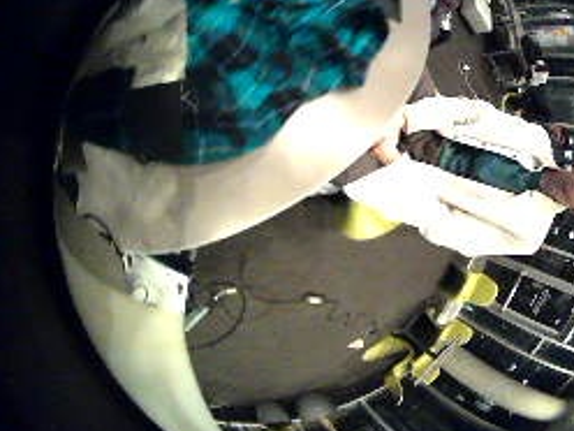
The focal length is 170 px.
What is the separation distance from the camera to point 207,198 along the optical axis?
0.671 ft

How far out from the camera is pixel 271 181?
0.690 feet

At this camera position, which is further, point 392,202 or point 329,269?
point 329,269

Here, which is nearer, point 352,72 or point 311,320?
point 352,72

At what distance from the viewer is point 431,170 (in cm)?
35.2

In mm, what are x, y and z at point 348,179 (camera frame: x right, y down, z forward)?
(168, -101, 465)

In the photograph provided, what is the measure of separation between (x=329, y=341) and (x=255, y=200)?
6.172 feet

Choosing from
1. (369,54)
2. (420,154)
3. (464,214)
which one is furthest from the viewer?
(420,154)

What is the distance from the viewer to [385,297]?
1514mm

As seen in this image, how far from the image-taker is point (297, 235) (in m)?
1.107

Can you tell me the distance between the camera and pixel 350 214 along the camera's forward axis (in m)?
0.654

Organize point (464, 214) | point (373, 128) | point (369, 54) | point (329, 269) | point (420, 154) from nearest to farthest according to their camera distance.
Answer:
point (369, 54)
point (373, 128)
point (464, 214)
point (420, 154)
point (329, 269)

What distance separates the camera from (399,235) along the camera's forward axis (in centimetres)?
128.1

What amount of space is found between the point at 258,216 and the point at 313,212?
0.876 m

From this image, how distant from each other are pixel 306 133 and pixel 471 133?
54.1 cm

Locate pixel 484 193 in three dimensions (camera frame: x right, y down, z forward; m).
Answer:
(0.505, -0.038, 0.251)

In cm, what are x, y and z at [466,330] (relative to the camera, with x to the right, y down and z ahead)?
(229.5, 192.5, 139.2)

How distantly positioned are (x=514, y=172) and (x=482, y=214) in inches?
6.81

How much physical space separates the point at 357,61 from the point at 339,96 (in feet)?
0.170

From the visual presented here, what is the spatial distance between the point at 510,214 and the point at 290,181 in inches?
20.45

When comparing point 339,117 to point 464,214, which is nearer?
point 339,117

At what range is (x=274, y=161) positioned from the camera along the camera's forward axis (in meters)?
0.202

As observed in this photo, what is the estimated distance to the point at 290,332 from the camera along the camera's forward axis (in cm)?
138.5
